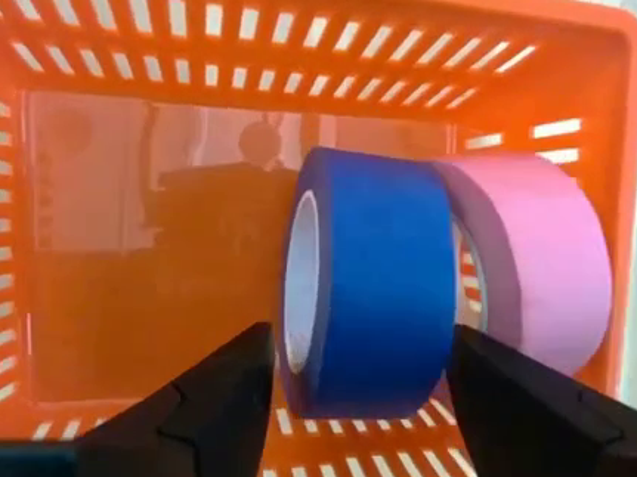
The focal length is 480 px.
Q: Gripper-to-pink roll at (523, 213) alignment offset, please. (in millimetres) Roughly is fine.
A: It needs 29mm to the right and 32mm up.
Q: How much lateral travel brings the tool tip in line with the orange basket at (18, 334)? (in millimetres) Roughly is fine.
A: 90mm to the left, approximately.
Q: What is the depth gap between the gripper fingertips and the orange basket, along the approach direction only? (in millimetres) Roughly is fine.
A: 14mm along the approach axis.
